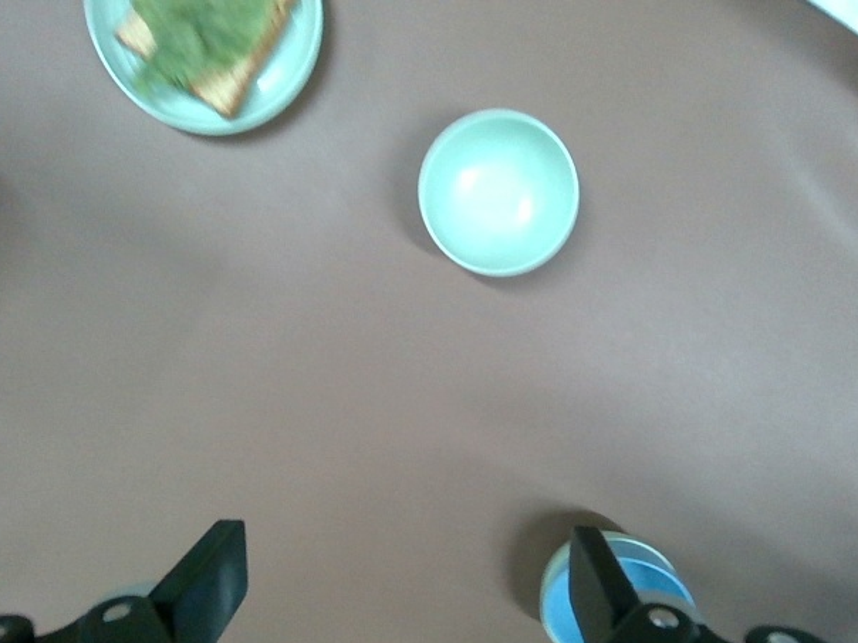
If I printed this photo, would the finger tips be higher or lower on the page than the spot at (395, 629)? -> higher
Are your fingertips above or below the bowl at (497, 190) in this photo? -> below
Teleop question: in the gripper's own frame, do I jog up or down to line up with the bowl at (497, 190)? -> up
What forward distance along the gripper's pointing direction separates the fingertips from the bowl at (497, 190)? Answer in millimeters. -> 362
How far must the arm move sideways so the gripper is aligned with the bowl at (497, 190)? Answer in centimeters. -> 6.0 to the right
